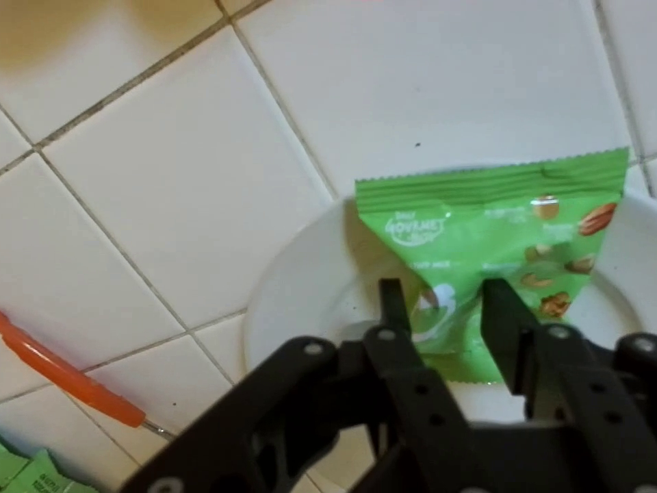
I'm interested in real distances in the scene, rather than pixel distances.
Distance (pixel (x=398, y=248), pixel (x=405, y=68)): 6.5 cm.
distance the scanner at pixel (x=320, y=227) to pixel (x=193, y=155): Not in this picture.
